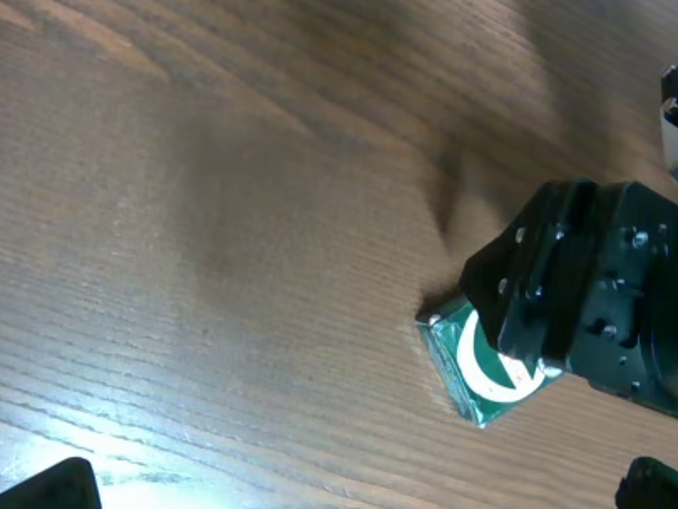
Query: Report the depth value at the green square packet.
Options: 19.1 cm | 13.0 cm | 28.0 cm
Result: 28.0 cm
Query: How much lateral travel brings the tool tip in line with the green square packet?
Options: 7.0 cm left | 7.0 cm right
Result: 7.0 cm right
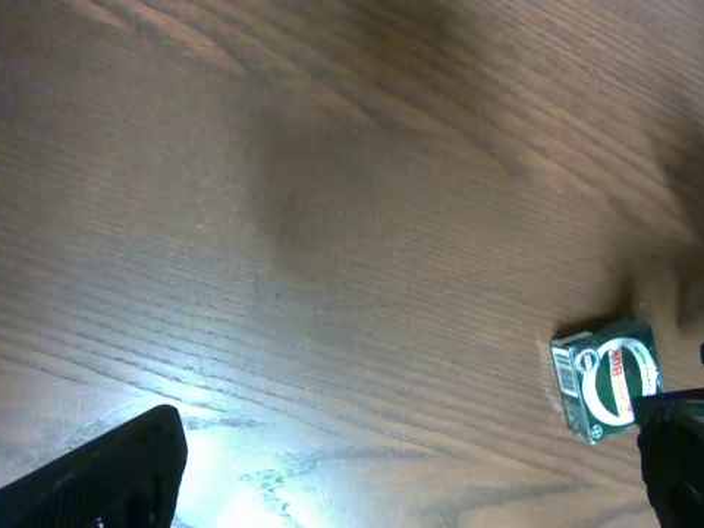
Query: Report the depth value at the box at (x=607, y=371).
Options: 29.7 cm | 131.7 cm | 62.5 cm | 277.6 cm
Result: 29.7 cm
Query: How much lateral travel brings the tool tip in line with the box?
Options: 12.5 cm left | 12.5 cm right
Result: 12.5 cm right
